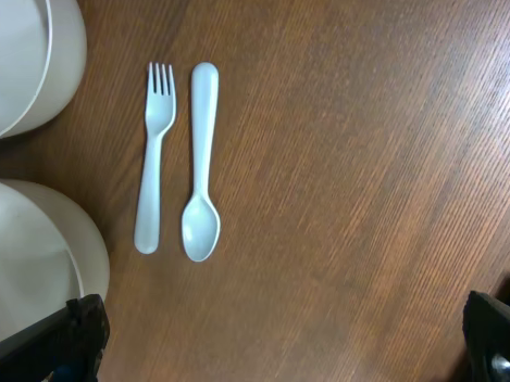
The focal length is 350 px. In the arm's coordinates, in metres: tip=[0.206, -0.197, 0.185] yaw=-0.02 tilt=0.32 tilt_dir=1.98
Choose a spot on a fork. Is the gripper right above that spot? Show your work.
Fork: at (160, 114)
Where the gripper would land: (310, 194)
Error right in the picture: about -0.122 m
Error up in the picture: about 0.065 m
Picture right, in the arm's axes = (cos(yaw), sin(yaw)) = (cos(-0.02), sin(-0.02)) = (1.000, -0.020)
Picture up, in the arm's axes = (-sin(yaw), cos(yaw)) = (0.020, 1.000)
Move = error right * picture right + error up * picture up = -0.122 * (1.000, -0.020) + 0.065 * (0.020, 1.000) = (-0.121, 0.067) m
Target = tip + move = (0.206, -0.197) + (-0.121, 0.067) = (0.085, -0.130) m
Length of the move = sqrt((-0.121)^2 + 0.067^2) = 0.138 m
Lined up (within 0.02 m)? 0.138 >= 0.02, so no
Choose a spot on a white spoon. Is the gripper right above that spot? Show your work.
White spoon: at (200, 217)
Where the gripper would land: (310, 194)
Error right in the picture: about -0.090 m
Error up in the picture: about -0.021 m
Picture right, in the arm's axes = (cos(yaw), sin(yaw)) = (cos(-0.02), sin(-0.02)) = (1.000, -0.020)
Picture up, in the arm's axes = (-sin(yaw), cos(yaw)) = (0.020, 1.000)
Move = error right * picture right + error up * picture up = -0.090 * (1.000, -0.020) + (-0.021) * (0.020, 1.000) = (-0.090, -0.019) m
Target = tip + move = (0.206, -0.197) + (-0.090, -0.019) = (0.116, -0.216) m
Length of the move = sqrt((-0.090)^2 + (-0.019)^2) = 0.092 m
Lined up (within 0.02 m)? 0.092 >= 0.02, so no
